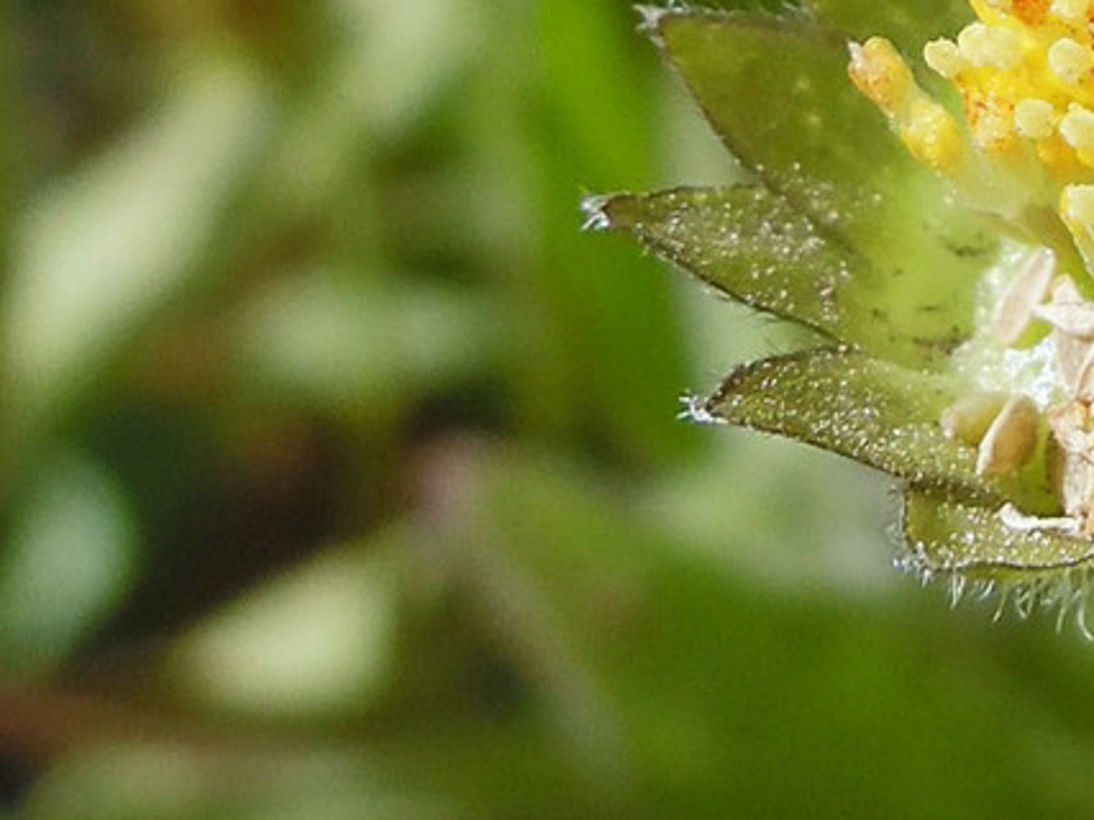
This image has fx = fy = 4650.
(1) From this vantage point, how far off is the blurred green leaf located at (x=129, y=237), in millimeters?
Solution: Roughly 121 mm.
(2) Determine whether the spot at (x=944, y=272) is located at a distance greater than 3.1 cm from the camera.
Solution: Yes
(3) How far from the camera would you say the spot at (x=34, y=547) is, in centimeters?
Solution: About 12.4 cm.
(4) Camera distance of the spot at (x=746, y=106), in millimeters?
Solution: It's roughly 75 mm from the lens.
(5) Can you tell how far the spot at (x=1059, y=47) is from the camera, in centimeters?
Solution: 7.3 cm or so.
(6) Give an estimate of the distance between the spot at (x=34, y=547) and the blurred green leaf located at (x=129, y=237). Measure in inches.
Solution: I get 0.4 in.
